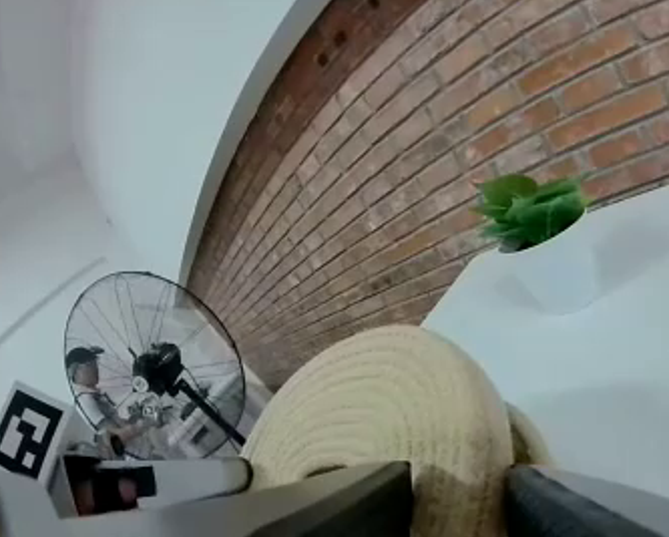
1. Depth check: which is nearer the camera, the box at x=380, y=399 or the spot at pixel x=240, y=310?
(A) the spot at pixel x=240, y=310
(B) the box at x=380, y=399
B
2. Distance from camera: which is greater, the spot at pixel x=434, y=103 or the spot at pixel x=286, y=427?
(A) the spot at pixel x=434, y=103
(B) the spot at pixel x=286, y=427
A
3. Based on this photo, what's the distance between the spot at pixel x=286, y=427 and the box at x=380, y=399?
(A) 4.0 centimetres
(B) 8.2 centimetres
B
